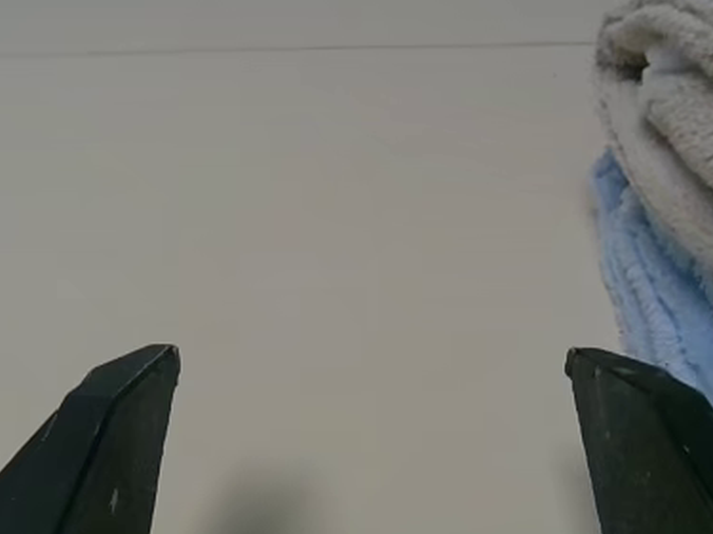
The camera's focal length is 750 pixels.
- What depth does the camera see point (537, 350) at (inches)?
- Its depth is about 7.2 inches.
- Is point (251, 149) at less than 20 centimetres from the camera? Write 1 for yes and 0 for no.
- 0
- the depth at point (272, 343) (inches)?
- That's 7.4 inches.
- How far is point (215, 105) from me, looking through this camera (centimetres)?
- The camera is 32.1 centimetres from point (215, 105).
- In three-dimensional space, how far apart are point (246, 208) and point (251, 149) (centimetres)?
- Around 4.6 centimetres.
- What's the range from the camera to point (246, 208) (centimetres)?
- Point (246, 208) sits about 24.5 centimetres away.
